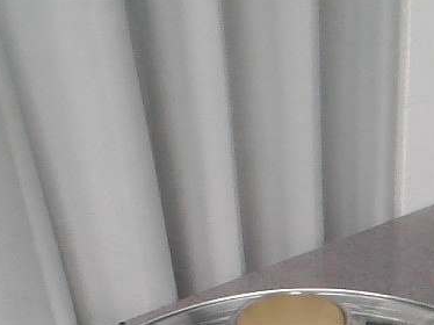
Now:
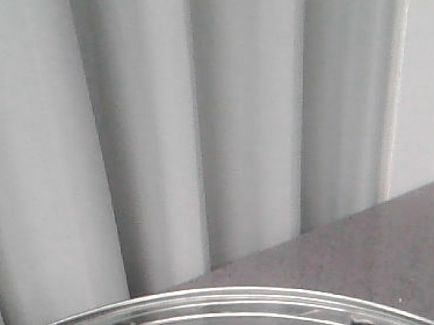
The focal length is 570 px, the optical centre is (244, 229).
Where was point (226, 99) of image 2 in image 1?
[258, 125]
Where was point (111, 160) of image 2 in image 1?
[163, 177]
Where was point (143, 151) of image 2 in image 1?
[189, 169]
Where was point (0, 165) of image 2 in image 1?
[76, 178]
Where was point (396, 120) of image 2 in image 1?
[407, 143]
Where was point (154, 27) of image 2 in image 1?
[199, 65]
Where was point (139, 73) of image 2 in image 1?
[187, 103]
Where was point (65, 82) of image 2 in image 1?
[130, 110]
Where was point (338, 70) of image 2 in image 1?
[353, 100]
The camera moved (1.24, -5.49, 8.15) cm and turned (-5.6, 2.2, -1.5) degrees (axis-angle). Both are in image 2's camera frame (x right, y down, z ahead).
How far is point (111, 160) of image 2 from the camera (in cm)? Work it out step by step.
Match in image 1: (163, 177)
Lens distortion: small
Corrected for the turn = (163, 177) rotated by (5.6, -2.2, 1.5) degrees = (141, 117)
Disparity in y = 117 - 160 = -43 px
Pixels from centre = 117 - 229 = -112 px
Depth = (focal length · move down - pixels from centre · move ahead) / disparity = (570 · (-5.49) - (-112) · 8.15) / (-43) = (-3129.3 - (-912.8)) / (-43) = -2216.5 / (-43) = 51.5 cm
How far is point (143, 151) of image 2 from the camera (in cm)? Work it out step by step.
Match in image 1: (189, 169)
Lens distortion: small
Corrected for the turn = (189, 169) rotated by (5.6, -2.2, 1.5) degrees = (168, 110)
Disparity in y = 110 - 151 = -41 px
Pixels from centre = 110 - 229 = -119 px
Depth = (focal length · move down - pixels from centre · move ahead) / disparity = (570 · (-5.49) - (-119) · 8.15) / (-41) = (-3129.3 - (-969.85)) / (-41) = -2159.45 / (-41) = 52.7 cm
